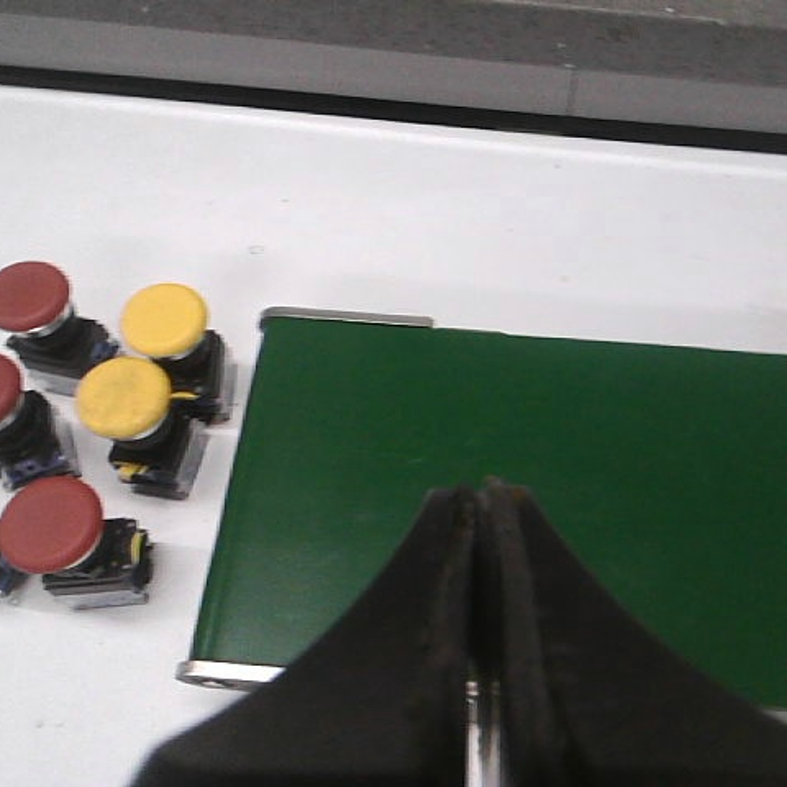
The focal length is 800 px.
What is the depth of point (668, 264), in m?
0.473
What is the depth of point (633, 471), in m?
0.331
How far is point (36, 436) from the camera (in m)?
0.361
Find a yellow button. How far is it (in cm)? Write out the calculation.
Position in the image: (166, 315)
Edge pixels: (122, 320), (207, 320)
Span in the image = 207 - 122 = 85 px
Physical span ≈ 3.6 cm
Distance from the camera = focal length * physical span / span in the image = 800 * 3.6 / 85 = 33.9 cm
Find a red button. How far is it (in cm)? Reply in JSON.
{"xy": [50, 528], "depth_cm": 30.2}
